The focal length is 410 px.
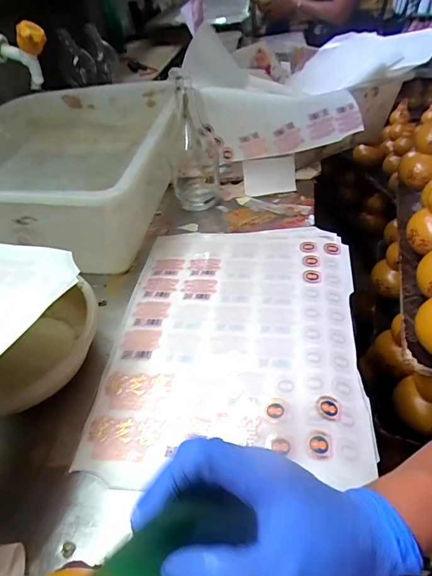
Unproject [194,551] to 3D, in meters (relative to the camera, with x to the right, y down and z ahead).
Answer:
(-0.011, 0.128, 0.200)

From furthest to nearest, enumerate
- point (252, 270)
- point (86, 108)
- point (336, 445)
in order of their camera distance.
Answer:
point (86, 108)
point (252, 270)
point (336, 445)

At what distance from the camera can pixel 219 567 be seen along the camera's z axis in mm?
196

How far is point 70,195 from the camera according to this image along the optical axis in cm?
48.1

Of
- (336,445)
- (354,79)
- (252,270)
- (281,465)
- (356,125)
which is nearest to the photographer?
(281,465)

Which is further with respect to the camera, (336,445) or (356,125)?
(356,125)

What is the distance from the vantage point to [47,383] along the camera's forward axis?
0.438 meters

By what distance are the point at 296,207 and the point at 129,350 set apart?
1.257 ft

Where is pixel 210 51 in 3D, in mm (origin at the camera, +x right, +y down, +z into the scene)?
(-9, -396, 692)

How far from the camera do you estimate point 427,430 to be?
2.146 feet

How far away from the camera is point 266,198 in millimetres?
742

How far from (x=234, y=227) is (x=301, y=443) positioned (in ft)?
1.276

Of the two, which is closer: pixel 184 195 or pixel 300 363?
pixel 300 363

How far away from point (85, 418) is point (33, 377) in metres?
0.070

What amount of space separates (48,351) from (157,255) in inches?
9.09

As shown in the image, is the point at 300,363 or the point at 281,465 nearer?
the point at 281,465

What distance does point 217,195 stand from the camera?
775 mm

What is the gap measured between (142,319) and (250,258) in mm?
187

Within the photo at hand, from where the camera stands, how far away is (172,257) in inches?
24.30

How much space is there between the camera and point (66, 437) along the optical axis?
0.418m

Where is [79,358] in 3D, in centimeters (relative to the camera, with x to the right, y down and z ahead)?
(-15.3, 7.9, 46.2)

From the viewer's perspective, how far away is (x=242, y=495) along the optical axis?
21.2 centimetres

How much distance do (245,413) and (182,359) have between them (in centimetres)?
9.9
